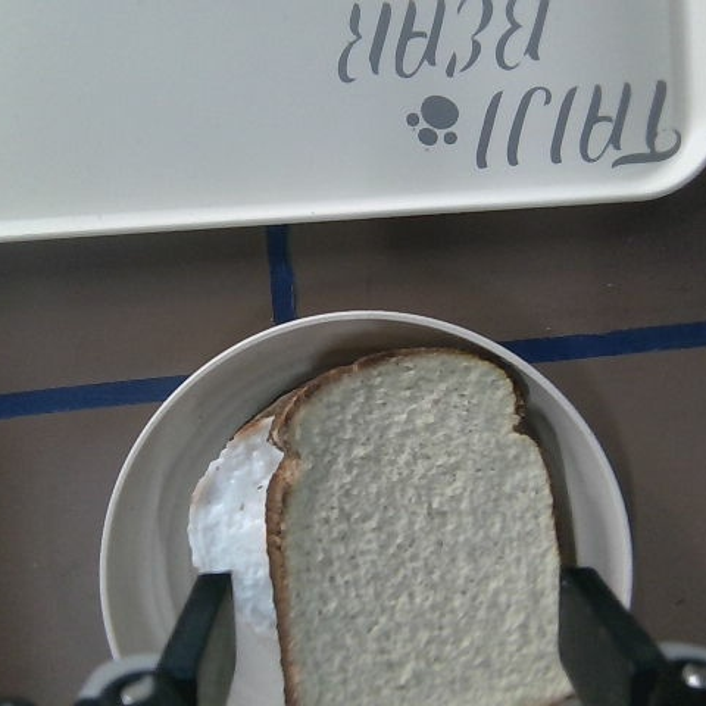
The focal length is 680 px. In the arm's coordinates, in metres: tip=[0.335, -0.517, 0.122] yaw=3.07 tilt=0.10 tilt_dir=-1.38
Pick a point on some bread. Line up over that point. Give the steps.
Bread: pixel (414, 531)
Spot straight below the gripper: (385, 525)
Gap right in the image ≈ 0.010 m
Gap up in the image ≈ -0.002 m
Image right, in the arm's axes = (cos(yaw), sin(yaw)) = (cos(3.07), sin(3.07)) = (-0.997, 0.072)
Image up, in the arm's axes = (-sin(yaw), cos(yaw)) = (-0.072, -0.997)
Move = gap right × image right + gap up × image up = 0.010 × (-0.997, 0.072) + (-0.002) × (-0.072, -0.997) = (-0.010, 0.003) m
Goal = tip + move = (0.335, -0.517) + (-0.010, 0.003) = (0.325, -0.514) m
Distance to move = √((-0.010)² + 0.003²) = 0.010 m
Lined up already (within 0.02 m)? 0.010 < 0.02, so yes
